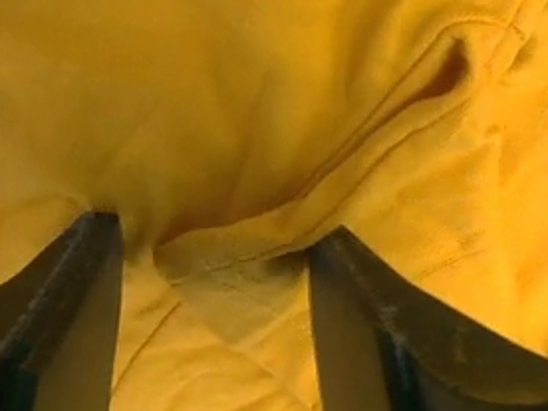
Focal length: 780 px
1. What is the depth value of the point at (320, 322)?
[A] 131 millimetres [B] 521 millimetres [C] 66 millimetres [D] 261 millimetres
A
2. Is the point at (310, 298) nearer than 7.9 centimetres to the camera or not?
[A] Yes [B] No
B
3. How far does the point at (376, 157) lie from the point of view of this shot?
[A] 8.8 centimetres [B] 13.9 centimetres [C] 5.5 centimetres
B
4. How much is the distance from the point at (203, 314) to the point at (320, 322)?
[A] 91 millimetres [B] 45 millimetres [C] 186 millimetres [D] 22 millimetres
B
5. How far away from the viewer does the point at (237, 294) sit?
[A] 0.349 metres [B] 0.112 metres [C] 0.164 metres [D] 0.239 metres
C
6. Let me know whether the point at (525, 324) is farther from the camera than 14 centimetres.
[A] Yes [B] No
A
